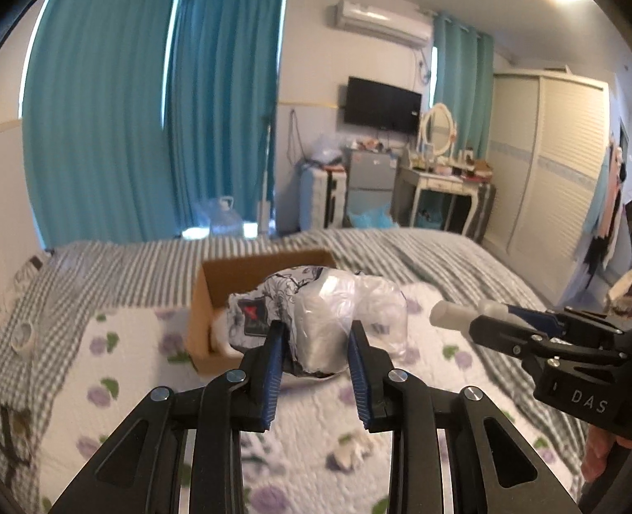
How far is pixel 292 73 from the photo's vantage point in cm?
168.9

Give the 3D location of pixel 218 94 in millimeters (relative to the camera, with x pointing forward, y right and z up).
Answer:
(1665, -795, 1335)

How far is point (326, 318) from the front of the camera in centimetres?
10.6

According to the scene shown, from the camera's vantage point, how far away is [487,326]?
125 millimetres

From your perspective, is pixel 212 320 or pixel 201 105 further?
pixel 201 105

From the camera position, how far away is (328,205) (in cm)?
186.7

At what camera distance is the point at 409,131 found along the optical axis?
203.4 cm

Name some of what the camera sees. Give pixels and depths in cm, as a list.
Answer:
- open cardboard box (201,300): 35.8 cm

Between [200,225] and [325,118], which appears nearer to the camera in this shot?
[325,118]

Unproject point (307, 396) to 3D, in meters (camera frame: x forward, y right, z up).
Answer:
(0.326, -0.012, -0.200)

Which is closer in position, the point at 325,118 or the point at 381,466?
the point at 381,466

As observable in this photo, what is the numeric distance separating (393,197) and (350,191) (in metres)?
0.622

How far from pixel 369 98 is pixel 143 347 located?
2228 millimetres

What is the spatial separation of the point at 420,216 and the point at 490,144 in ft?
4.340

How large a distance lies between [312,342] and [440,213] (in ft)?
8.296

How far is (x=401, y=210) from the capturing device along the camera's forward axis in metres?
2.255

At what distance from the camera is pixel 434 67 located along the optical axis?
5.771ft

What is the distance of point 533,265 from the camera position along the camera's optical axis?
1.774m
